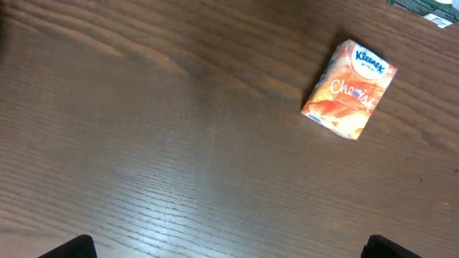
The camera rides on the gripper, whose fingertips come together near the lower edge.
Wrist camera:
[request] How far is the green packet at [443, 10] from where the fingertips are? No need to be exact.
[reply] 30 cm away.
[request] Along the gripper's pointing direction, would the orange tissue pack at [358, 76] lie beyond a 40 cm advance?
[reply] No.
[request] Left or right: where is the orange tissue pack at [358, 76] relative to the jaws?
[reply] Confirmed: right.
